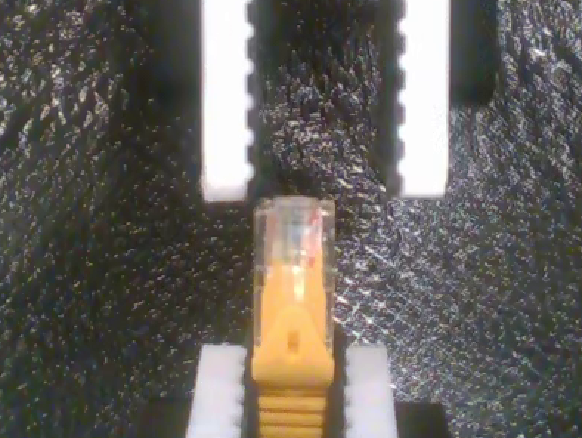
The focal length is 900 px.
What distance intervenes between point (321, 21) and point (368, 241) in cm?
10.7

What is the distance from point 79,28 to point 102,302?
0.128 m

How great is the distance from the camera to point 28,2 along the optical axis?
1.374ft

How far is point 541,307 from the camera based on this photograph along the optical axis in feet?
1.416

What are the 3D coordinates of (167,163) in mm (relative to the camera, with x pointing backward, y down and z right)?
(-423, -26, -58)

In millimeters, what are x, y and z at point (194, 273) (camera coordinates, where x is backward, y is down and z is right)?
(-425, 25, -45)

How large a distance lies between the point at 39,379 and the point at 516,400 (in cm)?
22.3

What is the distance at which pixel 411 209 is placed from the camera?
0.427m

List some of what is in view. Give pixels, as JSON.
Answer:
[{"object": "plug", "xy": [296, 241]}]

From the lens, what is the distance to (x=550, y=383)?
0.431 metres

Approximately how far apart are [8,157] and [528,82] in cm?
24.8

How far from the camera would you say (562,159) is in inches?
16.95

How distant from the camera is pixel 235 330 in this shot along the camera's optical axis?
0.425 meters

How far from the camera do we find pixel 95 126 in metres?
0.422

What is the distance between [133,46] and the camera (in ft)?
1.383
